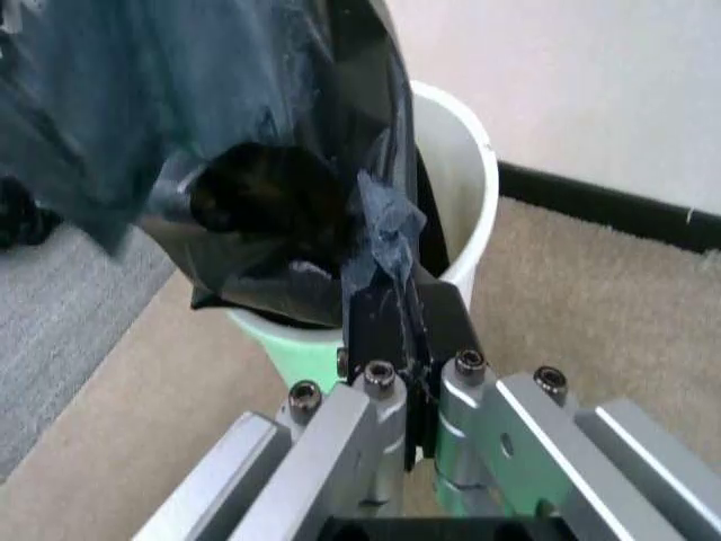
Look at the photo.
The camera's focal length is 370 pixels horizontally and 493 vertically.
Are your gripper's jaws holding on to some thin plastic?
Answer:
Yes, my gripper's jaws are pinching a piece of thin plastic.
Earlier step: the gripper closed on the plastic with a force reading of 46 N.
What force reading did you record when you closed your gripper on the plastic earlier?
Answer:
I recorded a force reading of 46 N.
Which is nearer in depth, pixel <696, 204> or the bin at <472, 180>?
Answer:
The bin at <472, 180>.
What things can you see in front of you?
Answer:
I can see a black plastic bag, a white bin, beige and grey carpet, a pale wall with a black baseboard, and my own gripper.
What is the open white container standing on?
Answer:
The white container is standing on the beige carpet.
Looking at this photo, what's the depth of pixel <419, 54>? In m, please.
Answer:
0.596 meters.
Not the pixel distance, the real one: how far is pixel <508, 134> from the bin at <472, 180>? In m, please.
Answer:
0.319 meters.
